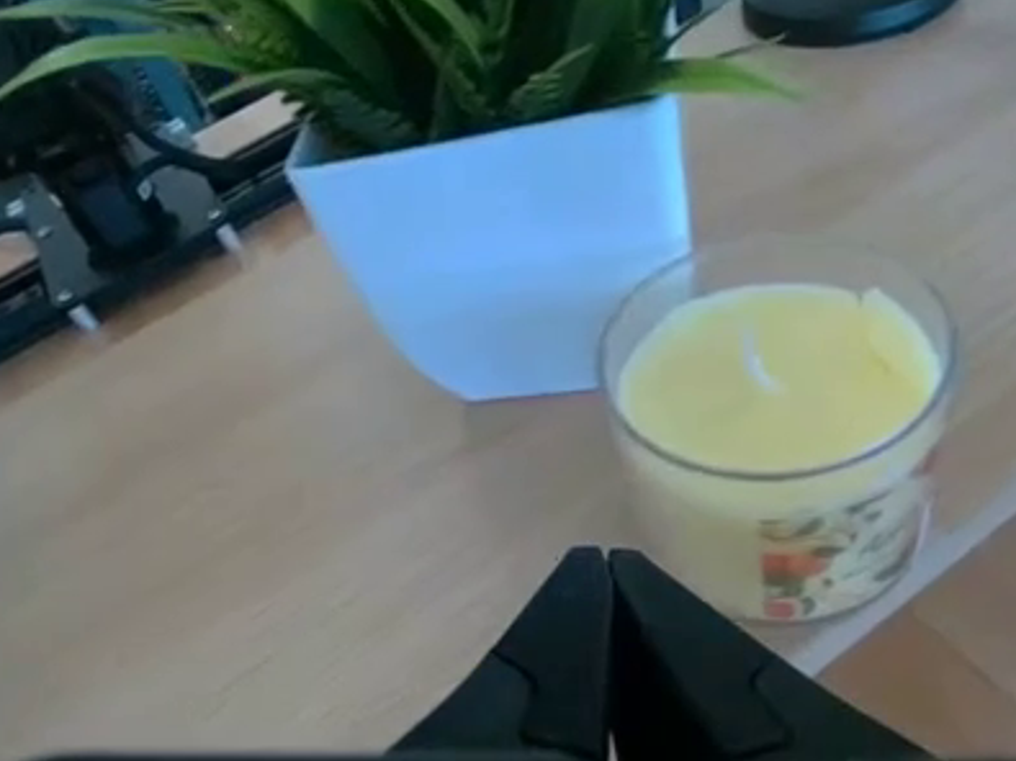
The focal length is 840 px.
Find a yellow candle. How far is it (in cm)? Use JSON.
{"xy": [775, 394], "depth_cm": 13.1}
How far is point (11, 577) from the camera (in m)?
0.194
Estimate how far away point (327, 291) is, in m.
0.238
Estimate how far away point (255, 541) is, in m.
0.182
